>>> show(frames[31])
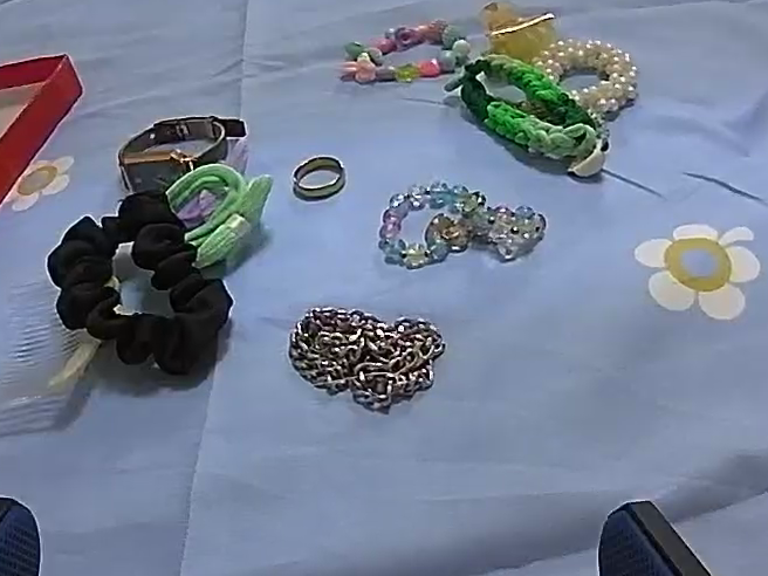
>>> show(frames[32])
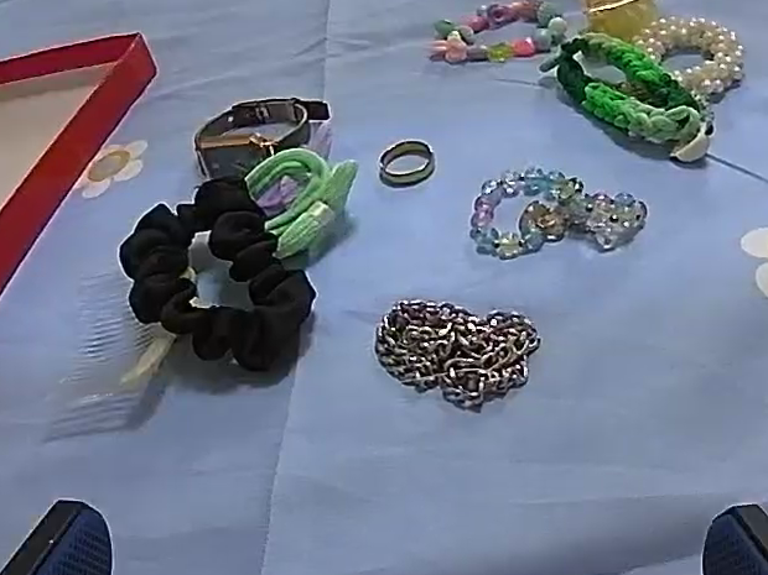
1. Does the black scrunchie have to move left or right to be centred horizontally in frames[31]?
right
